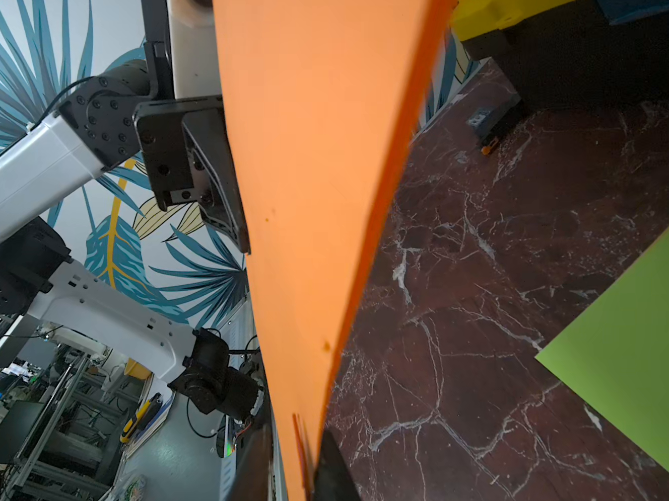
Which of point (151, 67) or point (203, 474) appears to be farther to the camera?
point (203, 474)

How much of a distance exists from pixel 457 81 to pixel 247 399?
0.664 metres

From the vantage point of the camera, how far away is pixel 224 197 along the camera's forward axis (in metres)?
0.156

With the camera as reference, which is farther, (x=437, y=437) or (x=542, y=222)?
(x=542, y=222)

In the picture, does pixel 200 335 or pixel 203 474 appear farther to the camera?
pixel 203 474

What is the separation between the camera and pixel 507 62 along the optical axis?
1.329ft

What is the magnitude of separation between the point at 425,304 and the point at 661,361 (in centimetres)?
19.6

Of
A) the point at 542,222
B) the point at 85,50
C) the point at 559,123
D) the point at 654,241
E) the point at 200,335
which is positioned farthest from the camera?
the point at 85,50

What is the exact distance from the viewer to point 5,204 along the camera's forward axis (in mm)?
278

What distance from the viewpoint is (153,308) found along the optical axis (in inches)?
30.52

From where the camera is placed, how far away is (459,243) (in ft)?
1.413

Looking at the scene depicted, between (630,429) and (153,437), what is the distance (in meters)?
0.838

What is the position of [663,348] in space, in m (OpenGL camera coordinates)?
(0.213, -0.061, -0.256)

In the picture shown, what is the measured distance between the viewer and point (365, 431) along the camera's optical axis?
37.6cm

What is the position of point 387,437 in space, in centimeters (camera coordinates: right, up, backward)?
(5.1, -17.7, -35.4)

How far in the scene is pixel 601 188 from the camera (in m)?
0.349

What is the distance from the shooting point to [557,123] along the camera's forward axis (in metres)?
0.427

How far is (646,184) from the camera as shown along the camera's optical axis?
0.324m

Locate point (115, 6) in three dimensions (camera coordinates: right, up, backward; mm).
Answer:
(-355, 369, -508)

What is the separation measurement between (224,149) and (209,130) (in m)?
0.015

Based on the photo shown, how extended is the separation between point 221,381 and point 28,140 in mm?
350

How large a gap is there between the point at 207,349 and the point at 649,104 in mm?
550

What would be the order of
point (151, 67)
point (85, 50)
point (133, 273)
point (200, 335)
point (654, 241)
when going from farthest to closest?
point (133, 273) > point (85, 50) > point (200, 335) > point (654, 241) > point (151, 67)
